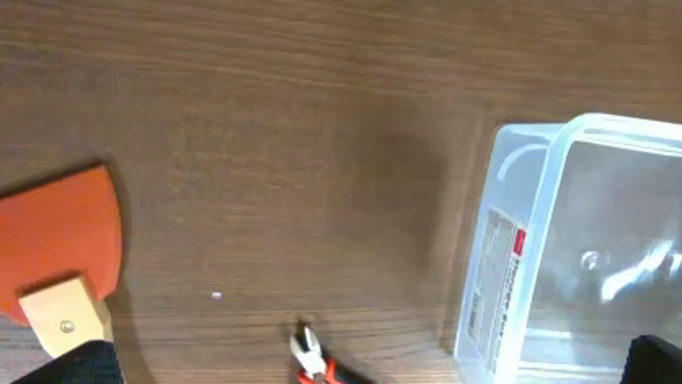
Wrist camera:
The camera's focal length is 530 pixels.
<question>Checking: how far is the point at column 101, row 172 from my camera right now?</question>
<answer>30.2 centimeters</answer>
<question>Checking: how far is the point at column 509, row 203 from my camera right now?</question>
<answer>28.2 centimeters</answer>
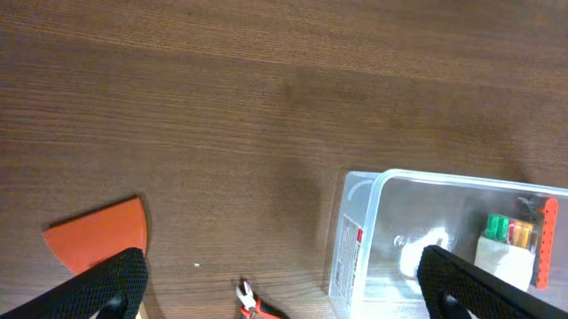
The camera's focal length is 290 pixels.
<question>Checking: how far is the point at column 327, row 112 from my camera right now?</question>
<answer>33.5 centimeters</answer>
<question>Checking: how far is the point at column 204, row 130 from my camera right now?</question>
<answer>31.4 centimeters</answer>
